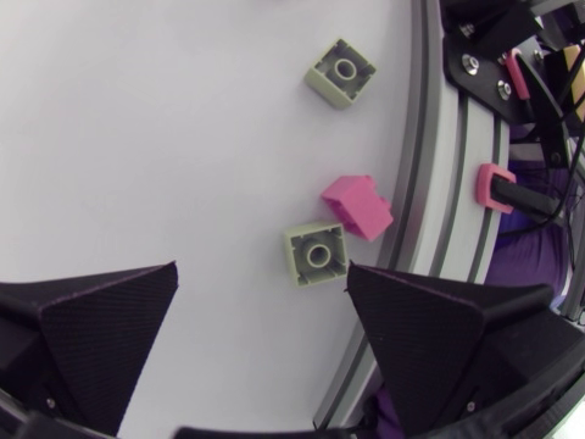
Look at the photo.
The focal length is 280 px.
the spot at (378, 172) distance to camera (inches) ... 6.9
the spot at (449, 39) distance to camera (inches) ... 5.0
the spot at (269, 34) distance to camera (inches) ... 5.8
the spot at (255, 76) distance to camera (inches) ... 5.9
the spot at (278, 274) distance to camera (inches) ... 6.7
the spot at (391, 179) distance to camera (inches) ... 7.0
